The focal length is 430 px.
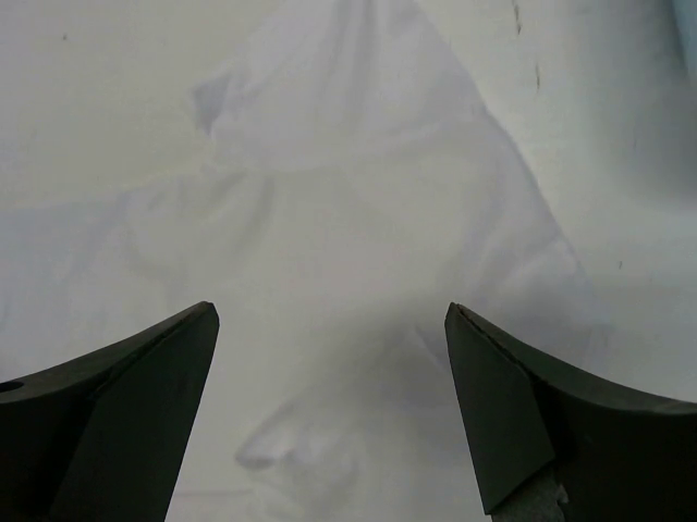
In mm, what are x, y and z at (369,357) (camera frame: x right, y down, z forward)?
(13, 57, 271)

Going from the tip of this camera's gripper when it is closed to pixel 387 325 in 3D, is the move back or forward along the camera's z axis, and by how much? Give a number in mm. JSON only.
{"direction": "forward", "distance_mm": 116}

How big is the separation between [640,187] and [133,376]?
9.76 inches

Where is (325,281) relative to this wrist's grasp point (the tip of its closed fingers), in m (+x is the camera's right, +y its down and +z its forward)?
(-0.009, -0.008, 0.125)

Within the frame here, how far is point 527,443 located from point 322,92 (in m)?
0.236

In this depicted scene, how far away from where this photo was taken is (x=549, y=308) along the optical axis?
239 mm

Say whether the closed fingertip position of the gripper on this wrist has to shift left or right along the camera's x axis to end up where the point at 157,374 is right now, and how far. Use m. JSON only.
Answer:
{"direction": "left", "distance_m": 0.040}

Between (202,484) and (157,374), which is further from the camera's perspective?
(202,484)

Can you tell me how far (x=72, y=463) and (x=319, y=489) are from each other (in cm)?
24.8

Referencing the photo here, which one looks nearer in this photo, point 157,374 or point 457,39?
point 157,374

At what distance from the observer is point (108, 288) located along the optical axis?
0.323 meters

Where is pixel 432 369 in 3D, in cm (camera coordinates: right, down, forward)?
(5.1, 6.2, 26.0)

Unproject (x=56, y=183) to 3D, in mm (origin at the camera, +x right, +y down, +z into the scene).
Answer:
(-228, -66, 328)

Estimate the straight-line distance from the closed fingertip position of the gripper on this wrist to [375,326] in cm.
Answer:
12.3

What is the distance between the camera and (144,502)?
3.85 inches

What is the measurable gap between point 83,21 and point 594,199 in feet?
1.200

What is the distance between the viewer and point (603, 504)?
0.211 ft

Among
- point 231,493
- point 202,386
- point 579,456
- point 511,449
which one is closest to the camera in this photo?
point 579,456

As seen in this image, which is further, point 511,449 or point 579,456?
point 511,449

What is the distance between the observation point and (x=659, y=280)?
0.223m

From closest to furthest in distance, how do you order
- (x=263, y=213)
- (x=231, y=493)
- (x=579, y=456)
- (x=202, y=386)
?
1. (x=579, y=456)
2. (x=202, y=386)
3. (x=263, y=213)
4. (x=231, y=493)

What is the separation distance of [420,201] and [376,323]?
8.0cm

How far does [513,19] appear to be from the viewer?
0.761ft

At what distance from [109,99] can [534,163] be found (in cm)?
29.4

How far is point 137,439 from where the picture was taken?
94 millimetres

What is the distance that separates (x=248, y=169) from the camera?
0.282m

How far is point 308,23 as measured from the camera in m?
0.263
